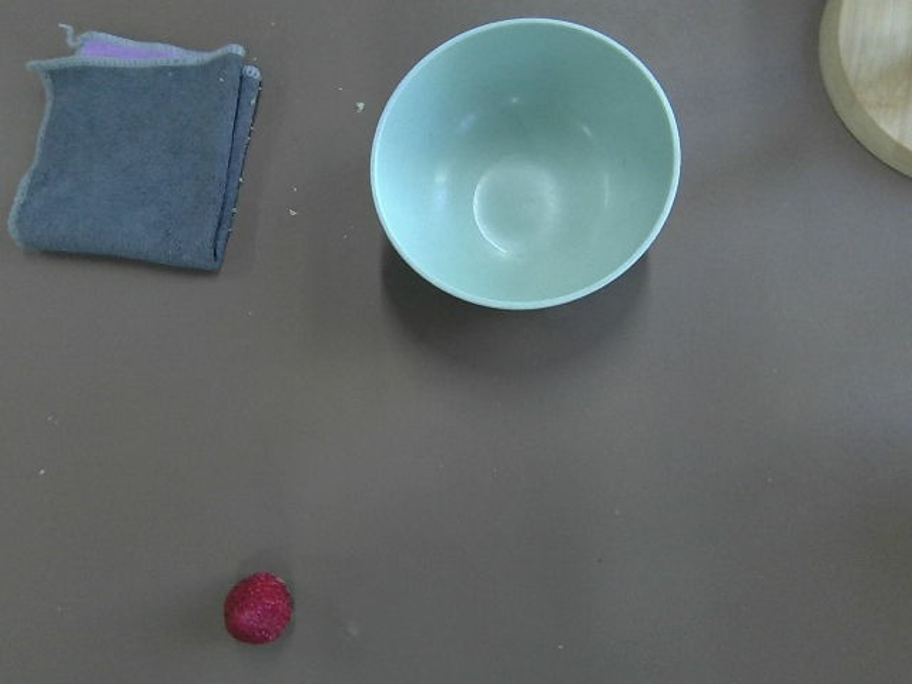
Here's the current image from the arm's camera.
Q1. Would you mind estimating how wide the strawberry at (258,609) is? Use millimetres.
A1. 31 millimetres.

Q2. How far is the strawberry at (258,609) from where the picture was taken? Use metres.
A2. 0.301 metres.

